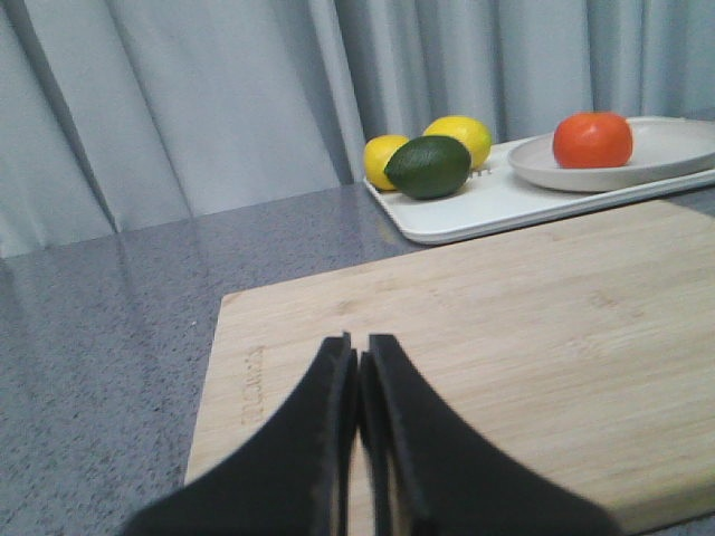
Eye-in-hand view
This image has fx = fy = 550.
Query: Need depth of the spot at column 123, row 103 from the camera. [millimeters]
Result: Close to 611mm.
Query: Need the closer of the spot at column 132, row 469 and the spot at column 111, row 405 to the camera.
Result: Closer: the spot at column 132, row 469
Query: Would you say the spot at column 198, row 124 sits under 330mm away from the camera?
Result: No
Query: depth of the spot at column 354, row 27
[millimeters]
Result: It's roughly 675mm from the lens.
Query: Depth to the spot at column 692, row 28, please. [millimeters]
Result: I'd estimate 744mm.
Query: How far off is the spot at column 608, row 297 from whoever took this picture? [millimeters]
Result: Close to 287mm.
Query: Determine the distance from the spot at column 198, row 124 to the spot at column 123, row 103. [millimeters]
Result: Close to 82mm.
